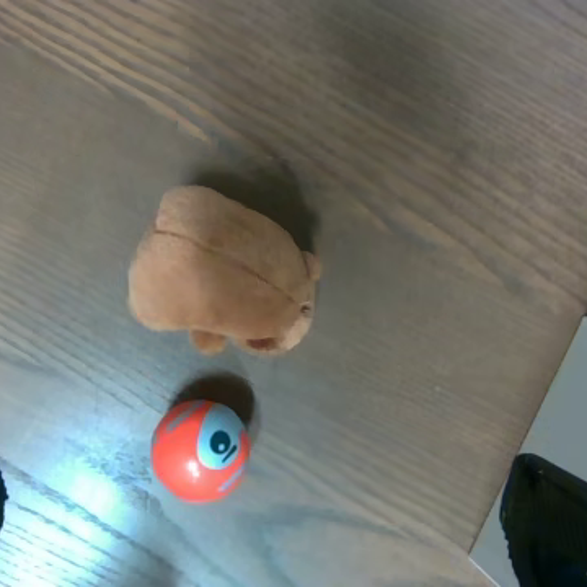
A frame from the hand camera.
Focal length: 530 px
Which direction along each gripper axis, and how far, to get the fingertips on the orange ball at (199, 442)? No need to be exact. The gripper should go 2 cm left, 13 cm down and 16 cm forward.
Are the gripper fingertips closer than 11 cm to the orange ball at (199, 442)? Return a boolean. false
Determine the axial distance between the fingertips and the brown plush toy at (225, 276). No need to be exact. 17 cm more.
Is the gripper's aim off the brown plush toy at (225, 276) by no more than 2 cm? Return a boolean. false
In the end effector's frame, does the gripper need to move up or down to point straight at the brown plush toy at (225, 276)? Go down.
